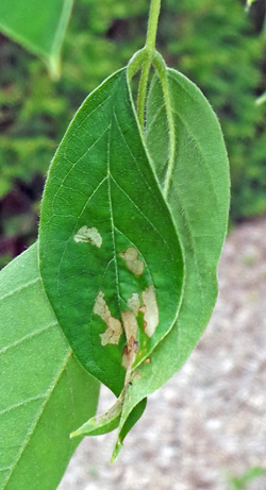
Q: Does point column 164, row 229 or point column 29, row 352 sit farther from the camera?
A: point column 29, row 352
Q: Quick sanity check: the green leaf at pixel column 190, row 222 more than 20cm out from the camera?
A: yes
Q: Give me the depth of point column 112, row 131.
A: 22.1cm
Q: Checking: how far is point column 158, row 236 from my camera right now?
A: 22.1cm
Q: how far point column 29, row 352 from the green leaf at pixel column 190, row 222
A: 5.6cm
